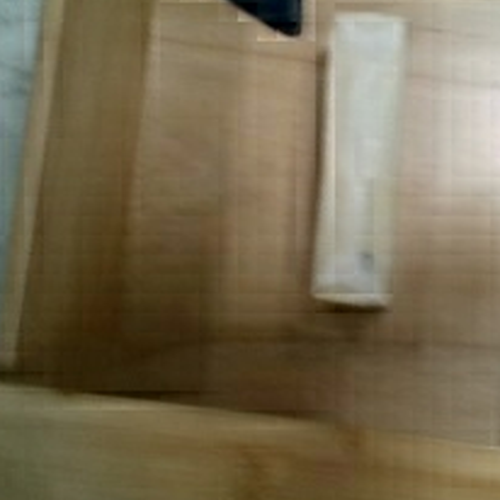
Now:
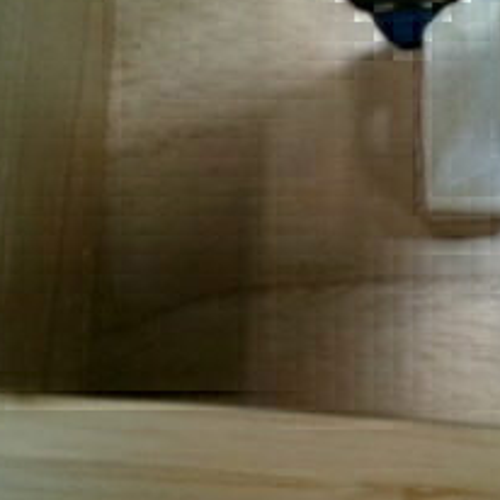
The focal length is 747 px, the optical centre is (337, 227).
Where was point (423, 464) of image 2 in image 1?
[249, 432]
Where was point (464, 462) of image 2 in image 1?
[268, 432]
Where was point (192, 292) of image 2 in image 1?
[174, 340]
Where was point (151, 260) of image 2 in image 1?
[149, 319]
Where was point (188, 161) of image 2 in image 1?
[176, 258]
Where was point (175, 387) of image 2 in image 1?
[159, 399]
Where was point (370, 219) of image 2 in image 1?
[286, 300]
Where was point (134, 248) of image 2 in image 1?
[140, 311]
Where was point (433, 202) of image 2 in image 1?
[314, 295]
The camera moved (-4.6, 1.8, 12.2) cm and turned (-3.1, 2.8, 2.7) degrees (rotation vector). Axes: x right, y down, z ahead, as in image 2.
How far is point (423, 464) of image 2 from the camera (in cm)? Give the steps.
In image 1: (249, 432)
Lens distortion: small
Corrected for the turn = (249, 432) rotated by (3.1, -2.8, -2.7) degrees = (222, 395)
Disparity in x = 222 - 423 = -201 px
Pixels from centre = 222 - 337 = -115 px
Depth = (focal length * move right - pixels from centre * move ahead) / disparity = (747 * (-4.6) - (-115) * 12.2) / (-201) = (-3436.2 - (-1403)) / (-201) = -2033.2 / (-201) = 10.1 cm
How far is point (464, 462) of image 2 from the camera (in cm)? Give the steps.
In image 1: (268, 432)
Lens distortion: small
Corrected for the turn = (268, 432) rotated by (3.1, -2.8, -2.7) degrees = (241, 394)
Disparity in x = 241 - 464 = -223 px
Pixels from centre = 241 - 337 = -96 px
Depth = (focal length * move right - pixels from centre * move ahead) / disparity = (747 * (-4.6) - (-96) * 12.2) / (-223) = (-3436.2 - (-1171.2)) / (-223) = -2265 / (-223) = 10.2 cm
